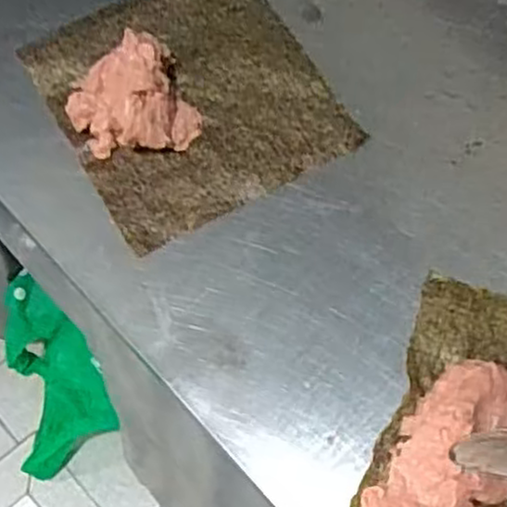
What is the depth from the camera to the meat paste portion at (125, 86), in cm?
52.1
